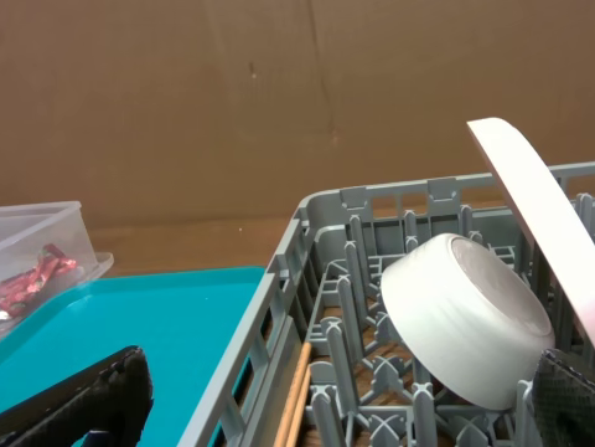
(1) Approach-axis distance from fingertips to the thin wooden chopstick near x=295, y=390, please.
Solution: 14.8 centimetres
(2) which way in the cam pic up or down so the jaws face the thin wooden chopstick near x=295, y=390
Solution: down
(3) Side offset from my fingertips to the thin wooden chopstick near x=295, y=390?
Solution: left 3.4 centimetres
